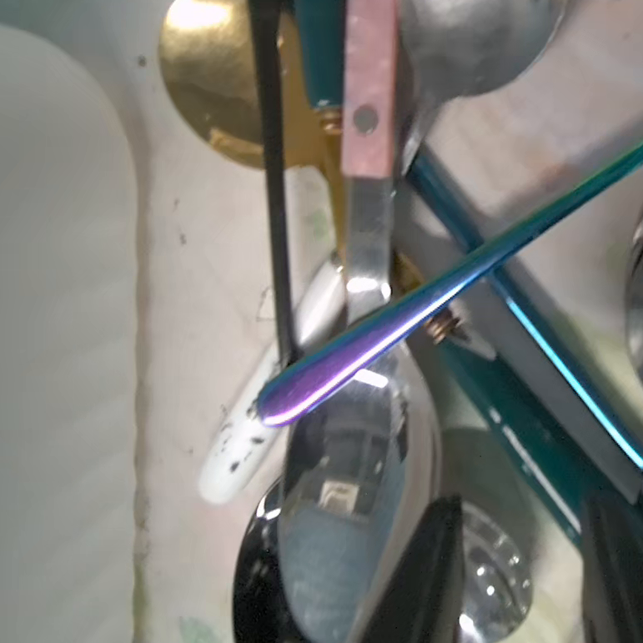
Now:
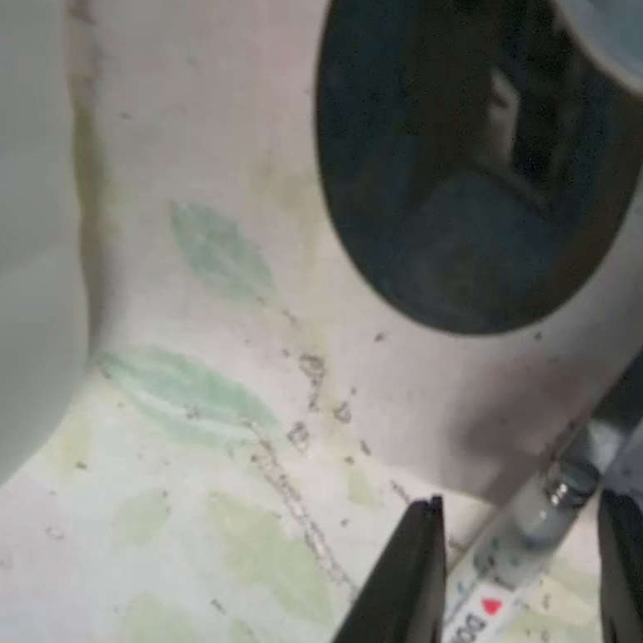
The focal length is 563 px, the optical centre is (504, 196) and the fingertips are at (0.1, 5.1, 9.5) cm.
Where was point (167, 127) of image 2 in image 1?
[178, 578]
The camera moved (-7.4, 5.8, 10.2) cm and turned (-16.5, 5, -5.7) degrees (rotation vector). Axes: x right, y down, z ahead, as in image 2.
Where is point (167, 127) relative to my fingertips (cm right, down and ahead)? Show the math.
Same point in image 1: (178, 578)
Lens distortion: small, but non-square pixels can throw off triangulation
Depth ≈ 8.7 cm
Right of the camera = (x - centre x) * depth / focal length = (167 - 504) * 8.7 / 563 = -5.2 cm
Down from the camera = (y - centre y) * depth / focal length = (127 - 196) * 8.7 / 563 = -1.1 cm
From the fingertips = (right, down, depth) - fingertips = (-5.2, -1.1, 8.7) - (0.1, 5.1, 9.5) = (-5.3, -6.2, -0.8) cm
Would closing now pinch that exact spot? no
